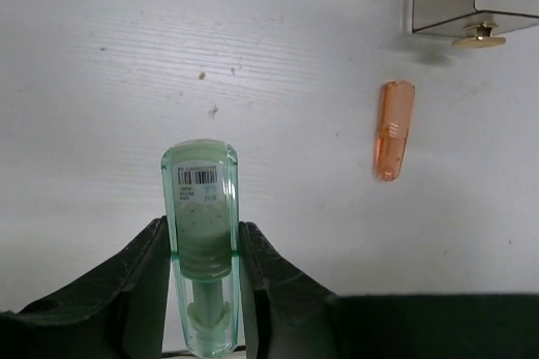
Question: If the box drawn around the gold knob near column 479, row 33 is expanded until it covers the orange tube too, which vertical edge of the box stays where it was, the left or right one?
Answer: right

Question: Which direction, left or right, would you tug the gold knob to get it farther from the middle of the image?
Answer: right

Question: Would a gripper nudging the orange tube straight to the image's vertical midline push it left or right?
Answer: left

Question: Does a band rising from the image's bottom edge touch the orange tube before it touches the gold knob?
Answer: yes

